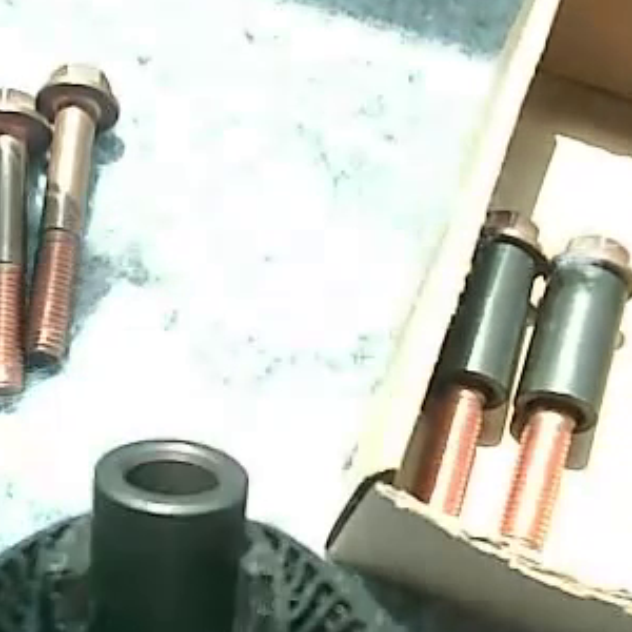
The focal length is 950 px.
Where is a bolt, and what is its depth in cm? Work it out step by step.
Pixel: (79, 102)
Opposite edges: (67, 351), (79, 65)
Span in the image = √((79 - 67)² + (351 - 65)²) = 286 px
Real span ≈ 7.0 cm
Depth = focal length × real span / span in the image = 950 × 7.0 / 286 = 23.3 cm
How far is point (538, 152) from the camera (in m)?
0.246
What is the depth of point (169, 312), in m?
0.218
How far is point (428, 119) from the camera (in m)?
0.250
